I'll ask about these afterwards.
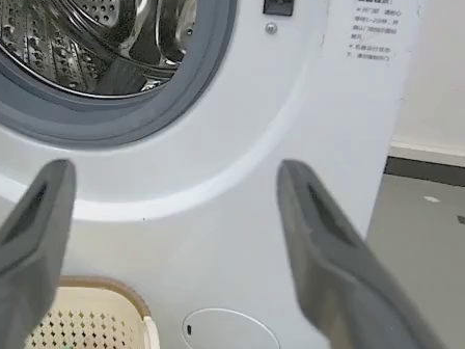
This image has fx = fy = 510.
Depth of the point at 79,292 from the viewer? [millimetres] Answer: roughly 575 mm
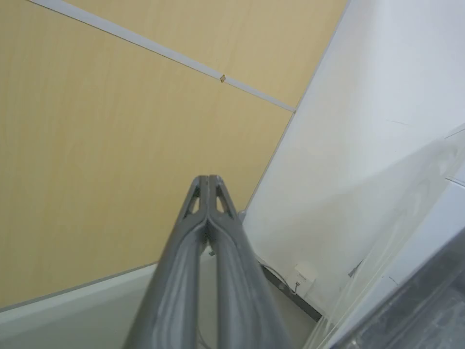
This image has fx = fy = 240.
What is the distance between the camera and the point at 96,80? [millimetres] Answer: roughly 459 mm
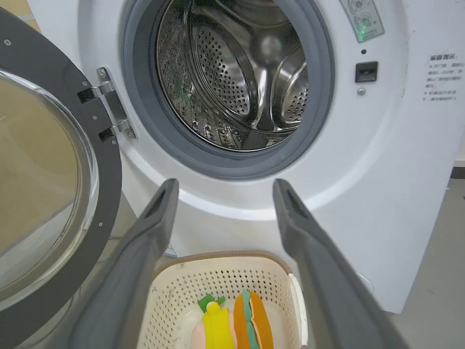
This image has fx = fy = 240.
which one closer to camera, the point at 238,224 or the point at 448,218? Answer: the point at 238,224
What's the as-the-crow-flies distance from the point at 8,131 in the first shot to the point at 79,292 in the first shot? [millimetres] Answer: roughly 200 mm
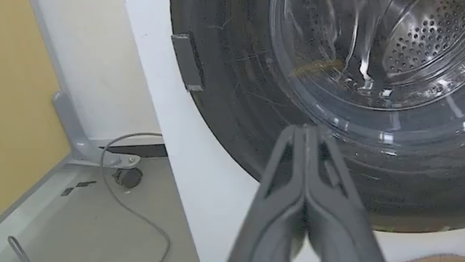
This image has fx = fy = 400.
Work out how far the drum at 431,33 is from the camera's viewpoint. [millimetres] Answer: roughly 426 mm
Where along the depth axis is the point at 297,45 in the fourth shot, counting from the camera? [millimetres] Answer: roughly 454 mm
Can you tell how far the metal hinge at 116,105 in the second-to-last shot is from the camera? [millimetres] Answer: roughly 436 mm
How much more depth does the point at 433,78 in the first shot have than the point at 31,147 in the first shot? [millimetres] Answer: roughly 386 mm
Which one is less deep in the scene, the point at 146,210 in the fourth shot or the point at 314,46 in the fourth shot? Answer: the point at 314,46 in the fourth shot
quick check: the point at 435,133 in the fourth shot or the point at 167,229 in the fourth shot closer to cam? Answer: the point at 435,133 in the fourth shot
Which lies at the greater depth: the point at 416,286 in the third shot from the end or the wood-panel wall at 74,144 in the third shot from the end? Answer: the wood-panel wall at 74,144 in the third shot from the end
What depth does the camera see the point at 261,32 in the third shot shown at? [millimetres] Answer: roughly 624 mm
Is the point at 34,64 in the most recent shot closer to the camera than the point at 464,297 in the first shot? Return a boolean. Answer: false
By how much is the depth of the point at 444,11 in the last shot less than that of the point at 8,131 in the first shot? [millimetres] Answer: 106 mm
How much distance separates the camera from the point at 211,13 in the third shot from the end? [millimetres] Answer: roughly 567 mm
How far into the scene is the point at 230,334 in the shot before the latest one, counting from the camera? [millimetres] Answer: roughly 438 mm
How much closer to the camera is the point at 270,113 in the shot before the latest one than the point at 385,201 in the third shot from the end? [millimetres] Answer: 175 mm
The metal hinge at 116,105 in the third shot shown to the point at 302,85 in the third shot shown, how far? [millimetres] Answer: roughly 458 mm
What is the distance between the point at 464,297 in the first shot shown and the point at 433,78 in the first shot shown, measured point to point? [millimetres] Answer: roughly 359 mm
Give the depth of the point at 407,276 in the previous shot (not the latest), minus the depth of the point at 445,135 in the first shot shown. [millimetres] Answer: -562 mm
